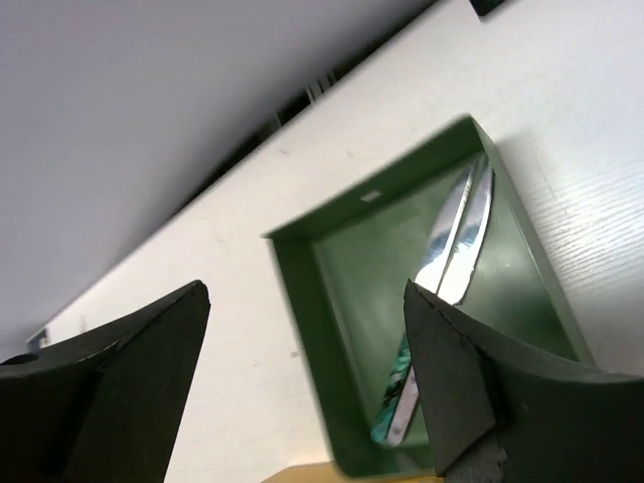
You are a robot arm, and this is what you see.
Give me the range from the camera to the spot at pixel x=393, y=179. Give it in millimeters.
287 mm

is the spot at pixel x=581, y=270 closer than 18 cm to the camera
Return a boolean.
false

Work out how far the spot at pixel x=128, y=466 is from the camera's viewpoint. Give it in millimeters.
89 mm

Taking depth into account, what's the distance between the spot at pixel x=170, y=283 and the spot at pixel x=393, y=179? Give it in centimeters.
35.3 cm

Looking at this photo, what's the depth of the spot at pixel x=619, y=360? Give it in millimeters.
236 mm

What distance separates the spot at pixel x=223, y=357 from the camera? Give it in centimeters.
44.9 cm

